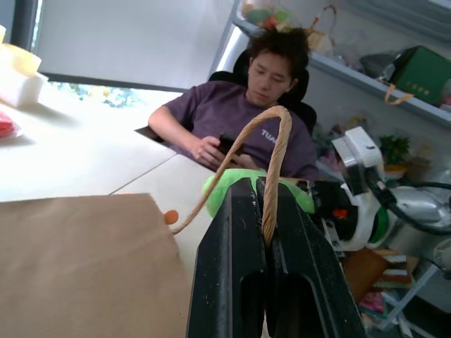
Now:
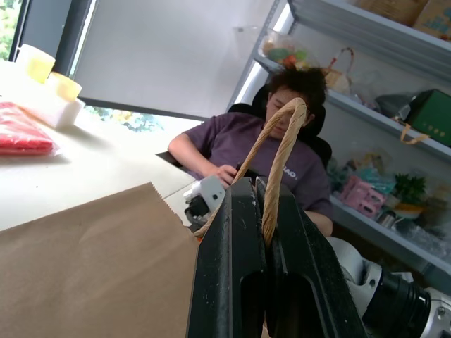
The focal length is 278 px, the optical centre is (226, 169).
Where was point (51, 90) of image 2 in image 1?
[6, 64]
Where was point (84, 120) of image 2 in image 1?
[49, 97]
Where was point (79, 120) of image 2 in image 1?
[43, 96]
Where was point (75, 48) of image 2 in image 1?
[32, 17]
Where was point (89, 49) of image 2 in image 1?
[48, 17]
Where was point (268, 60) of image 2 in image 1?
[247, 23]
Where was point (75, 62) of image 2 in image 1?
[35, 33]
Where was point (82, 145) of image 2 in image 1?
[49, 124]
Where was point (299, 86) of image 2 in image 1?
[281, 50]
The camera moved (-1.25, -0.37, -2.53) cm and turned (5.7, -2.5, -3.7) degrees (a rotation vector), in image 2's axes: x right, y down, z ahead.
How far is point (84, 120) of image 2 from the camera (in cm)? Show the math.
Match in image 1: (49, 97)
Lens distortion: small
With the camera's turn undone = (49, 97) rotated by (-5.7, 2.5, 3.7) degrees = (73, 117)
Parallax in x = 73 - 84 = -11 px
Pixels from centre = 73 - 226 = -153 px
Depth = (focal length × move right - pixels from centre × move ahead) / parallax = (278 × (-1.25) - (-153) × (-2.53)) / (-11) = (-347.5 - 387.09) / (-11) = -734.59 / (-11) = 66.8 cm
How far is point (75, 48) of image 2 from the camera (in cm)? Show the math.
Match in image 1: (32, 17)
Lens distortion: small
With the camera's turn undone = (32, 17) rotated by (-5.7, 2.5, 3.7) degrees = (67, 44)
Parallax in x = 67 - 75 = -8 px, too small to triangulate
Estimated depth ≈ 83.9 cm
